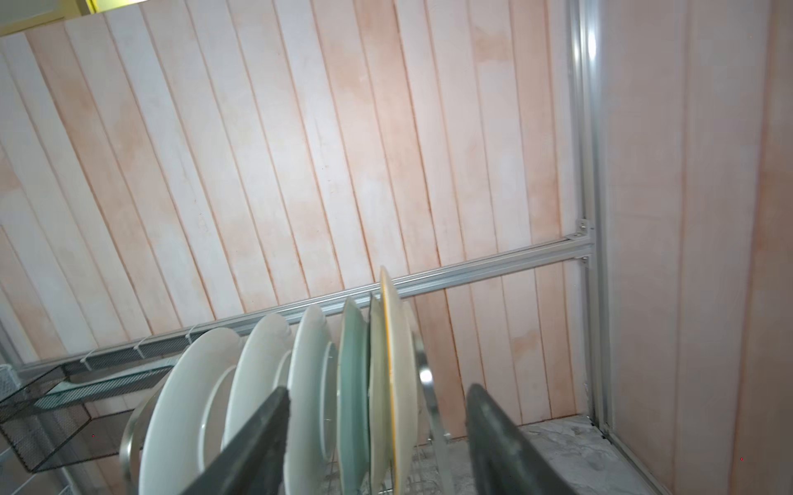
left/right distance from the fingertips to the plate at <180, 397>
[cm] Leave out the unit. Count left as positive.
17.0

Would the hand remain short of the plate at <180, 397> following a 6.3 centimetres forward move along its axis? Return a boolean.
True

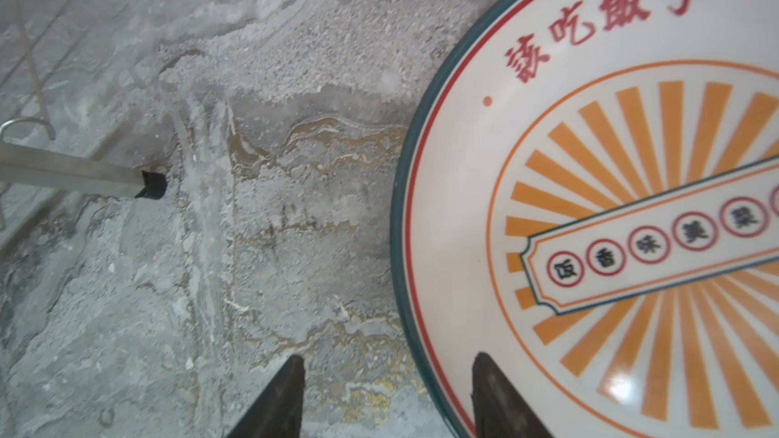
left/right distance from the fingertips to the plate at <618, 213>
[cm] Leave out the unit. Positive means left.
-8.7

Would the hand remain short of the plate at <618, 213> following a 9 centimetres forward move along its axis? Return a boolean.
False

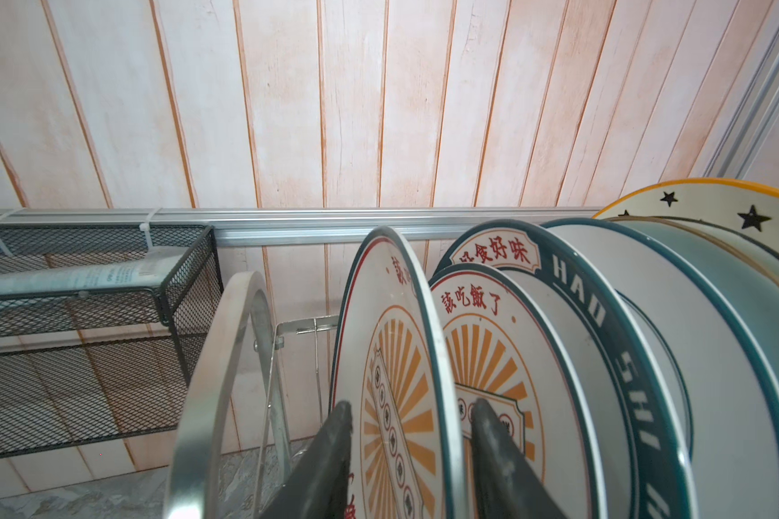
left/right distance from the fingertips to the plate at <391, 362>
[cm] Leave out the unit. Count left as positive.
1.2

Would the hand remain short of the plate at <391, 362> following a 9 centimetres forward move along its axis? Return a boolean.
False

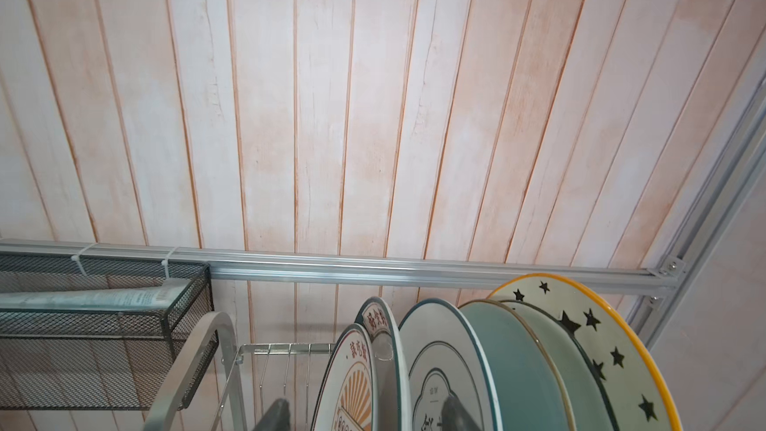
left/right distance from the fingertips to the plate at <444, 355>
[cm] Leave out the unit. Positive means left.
-6.1

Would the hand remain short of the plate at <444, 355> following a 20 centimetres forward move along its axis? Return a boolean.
False

